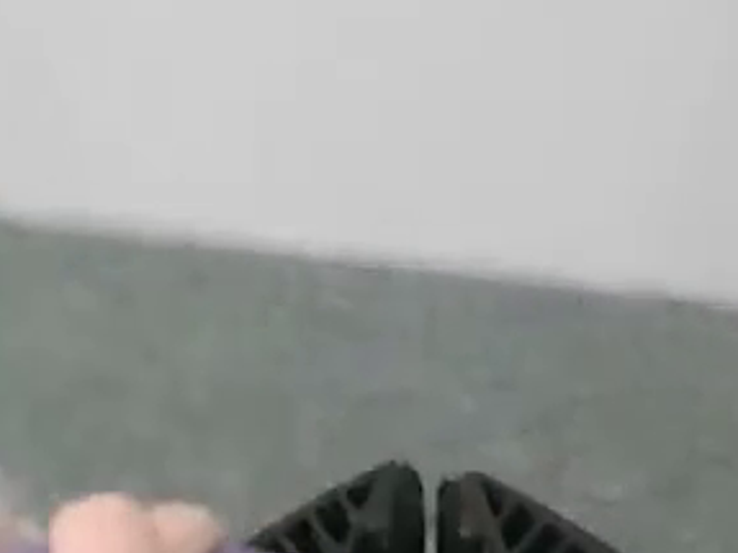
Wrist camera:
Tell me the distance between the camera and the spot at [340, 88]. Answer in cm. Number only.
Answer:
46.3
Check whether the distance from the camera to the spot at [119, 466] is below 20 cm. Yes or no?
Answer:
no
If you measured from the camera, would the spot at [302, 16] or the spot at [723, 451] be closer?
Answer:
spot at [723, 451]
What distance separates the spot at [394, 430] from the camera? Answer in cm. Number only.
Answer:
40.7
